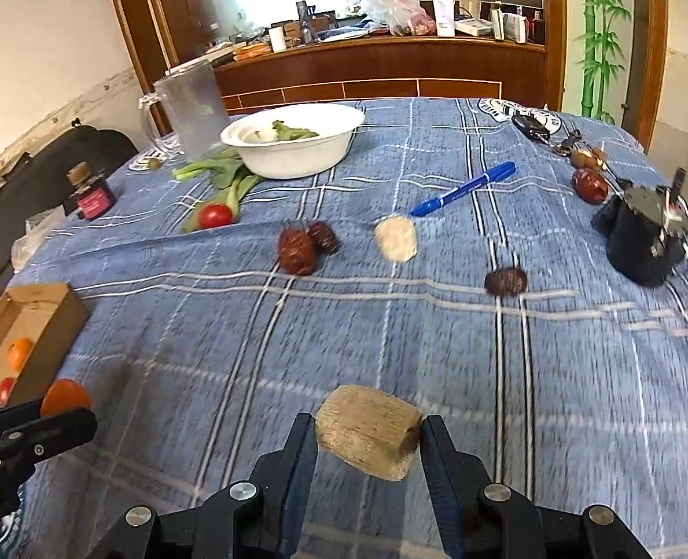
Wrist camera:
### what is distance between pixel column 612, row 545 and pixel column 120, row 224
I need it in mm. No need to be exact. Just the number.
519

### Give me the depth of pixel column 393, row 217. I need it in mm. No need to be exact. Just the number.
251

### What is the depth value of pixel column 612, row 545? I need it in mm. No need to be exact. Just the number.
42

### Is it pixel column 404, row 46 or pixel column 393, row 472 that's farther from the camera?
pixel column 404, row 46

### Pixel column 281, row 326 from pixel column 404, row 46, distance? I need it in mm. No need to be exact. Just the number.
802

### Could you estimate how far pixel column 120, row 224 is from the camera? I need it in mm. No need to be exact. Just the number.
401

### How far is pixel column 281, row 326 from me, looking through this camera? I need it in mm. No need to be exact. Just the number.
222

